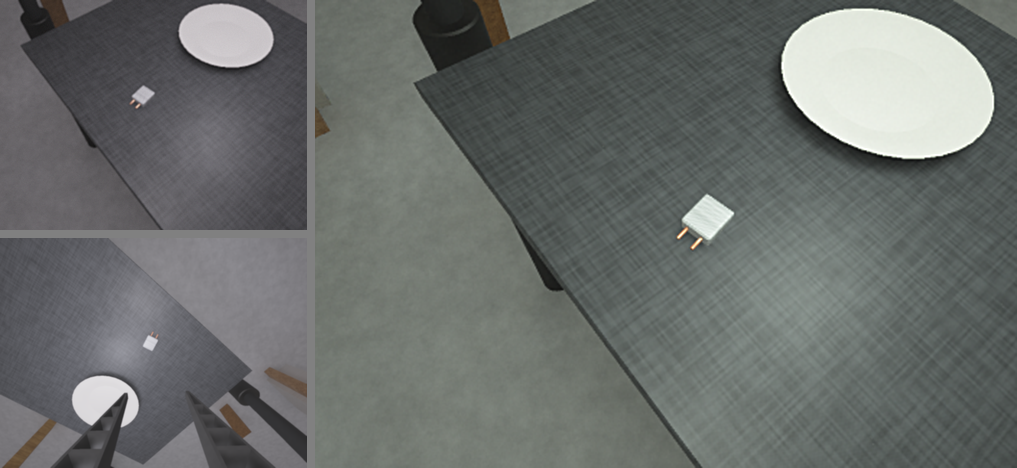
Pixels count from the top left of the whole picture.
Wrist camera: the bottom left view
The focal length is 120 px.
The direct distance between the charger near (150,342) and the spot at pixel (147,270) works out to 100.4 cm.
The camera is separated from the plate near (102,398) by 50.6 cm.
distance from the plate near (102,398) to the spot at pixel (23,323) is roughly 38.1 cm
The segment joining the spot at pixel (105,394) and the spot at pixel (143,324) has a length of 32.8 cm.
Seen from the camera, the spot at pixel (233,402) lies at a depth of 161.0 cm.
The straight-line distance between the spot at pixel (233,402) and the spot at pixel (89,325) is 191.4 cm.
Of the two, the spot at pixel (105,394) and the charger near (150,342), the farther is the spot at pixel (105,394).
